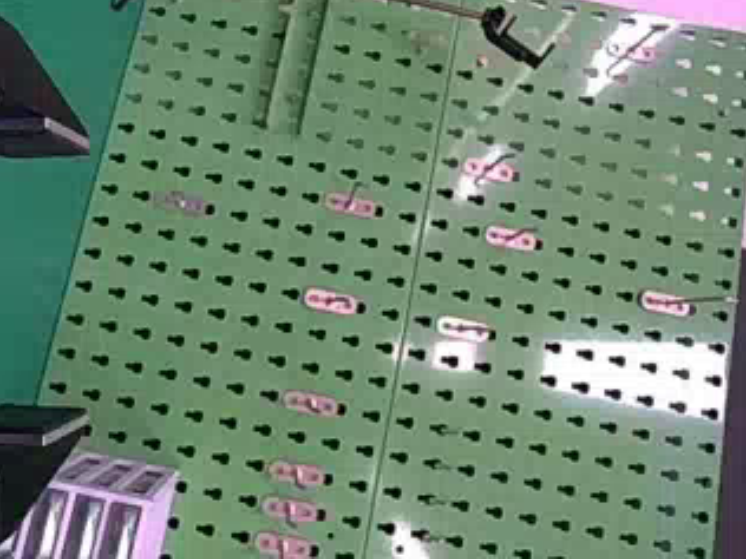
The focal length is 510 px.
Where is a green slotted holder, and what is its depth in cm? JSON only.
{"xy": [520, 446], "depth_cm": 73.3}
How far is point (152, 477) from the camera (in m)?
0.660
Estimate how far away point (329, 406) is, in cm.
73.1
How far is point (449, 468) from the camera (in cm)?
72.6
